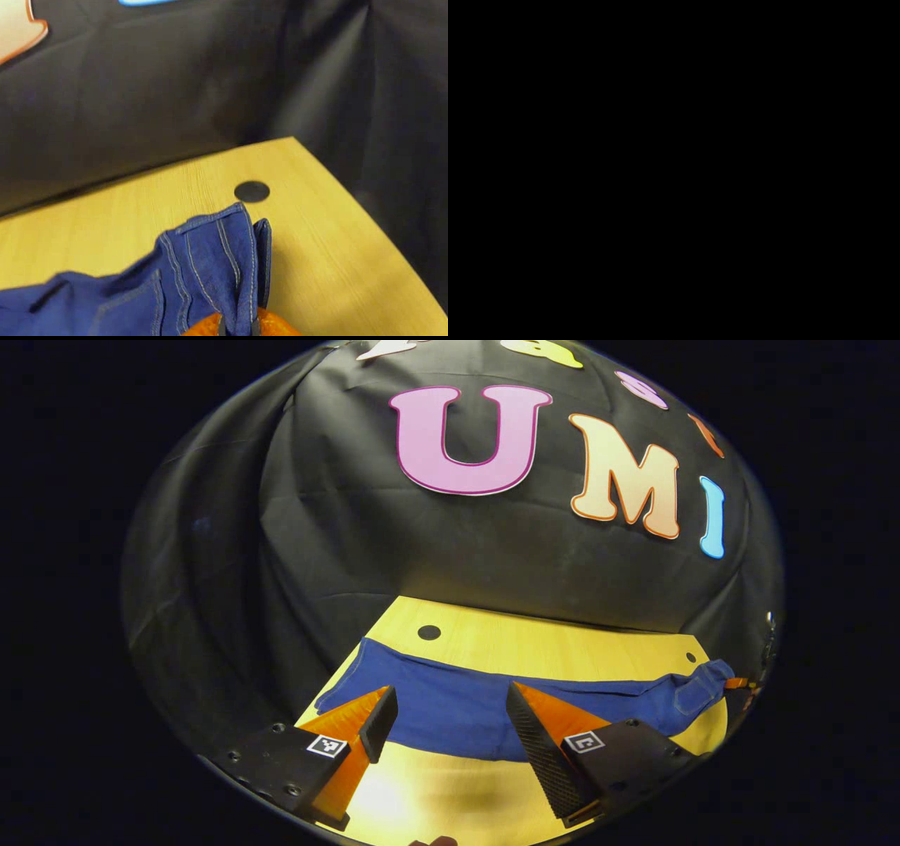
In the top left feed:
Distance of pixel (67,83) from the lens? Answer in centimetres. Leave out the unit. 27.1
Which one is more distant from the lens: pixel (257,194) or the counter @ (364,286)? pixel (257,194)
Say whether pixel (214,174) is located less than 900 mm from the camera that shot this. yes
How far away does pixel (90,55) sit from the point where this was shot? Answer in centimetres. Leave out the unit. 26.2
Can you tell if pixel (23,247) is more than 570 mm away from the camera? no
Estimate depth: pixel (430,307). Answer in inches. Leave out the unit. 6.0
